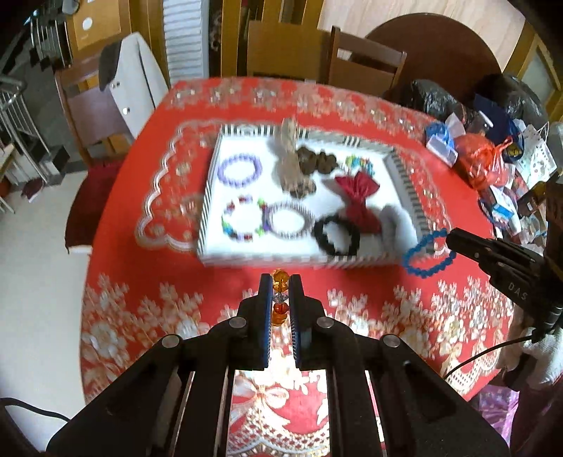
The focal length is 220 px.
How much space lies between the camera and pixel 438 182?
16.07 inches

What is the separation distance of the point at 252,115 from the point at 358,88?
0.73 metres

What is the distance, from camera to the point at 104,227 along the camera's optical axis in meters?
0.25

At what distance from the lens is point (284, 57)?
0.74 meters

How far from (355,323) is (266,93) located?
20.68 inches

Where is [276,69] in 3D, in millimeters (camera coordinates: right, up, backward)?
(-11, 737, -799)

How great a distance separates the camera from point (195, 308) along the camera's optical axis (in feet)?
0.75

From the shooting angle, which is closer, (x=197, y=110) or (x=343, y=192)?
(x=343, y=192)

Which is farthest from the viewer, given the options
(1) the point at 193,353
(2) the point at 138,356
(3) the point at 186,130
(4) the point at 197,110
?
(4) the point at 197,110

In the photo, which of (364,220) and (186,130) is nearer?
(364,220)

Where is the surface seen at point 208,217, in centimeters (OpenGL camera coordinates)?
(-9.1, 1.6, -27.2)

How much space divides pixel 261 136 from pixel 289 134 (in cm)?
5.7

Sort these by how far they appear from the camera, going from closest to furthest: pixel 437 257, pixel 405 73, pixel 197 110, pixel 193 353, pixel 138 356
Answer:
pixel 193 353 → pixel 138 356 → pixel 437 257 → pixel 197 110 → pixel 405 73

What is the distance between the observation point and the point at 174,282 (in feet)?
0.78

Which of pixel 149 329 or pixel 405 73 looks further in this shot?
pixel 405 73

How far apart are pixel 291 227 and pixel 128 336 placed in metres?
0.26

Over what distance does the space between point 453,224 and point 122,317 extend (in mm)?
601

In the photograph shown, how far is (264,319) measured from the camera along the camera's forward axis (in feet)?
0.26

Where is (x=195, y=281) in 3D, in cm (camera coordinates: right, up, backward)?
(-10.0, -6.1, -24.3)

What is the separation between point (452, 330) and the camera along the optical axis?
9.69 inches

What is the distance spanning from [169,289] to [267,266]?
125mm

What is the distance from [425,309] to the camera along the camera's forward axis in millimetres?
261

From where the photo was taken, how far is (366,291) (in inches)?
10.44
